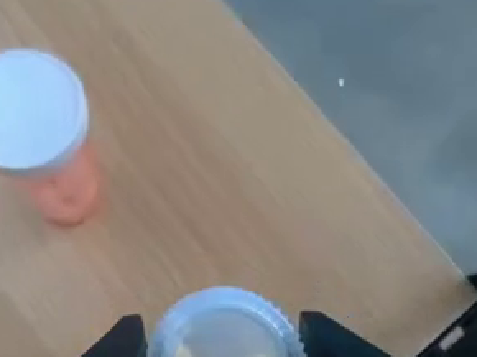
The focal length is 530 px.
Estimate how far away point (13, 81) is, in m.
0.107
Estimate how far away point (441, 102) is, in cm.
127.0
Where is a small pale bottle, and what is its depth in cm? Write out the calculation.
Position in the image: (22, 111)
Endpoints: (0, 172), (83, 90)
Size in the image = sqrt((83 - 0)**2 + (172 - 90)**2) = 117 px
Real size ~ 2.3 cm
Depth = focal length * real size / size in the image = 530 * 2.3 / 117 = 10.4 cm
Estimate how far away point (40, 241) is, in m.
0.166
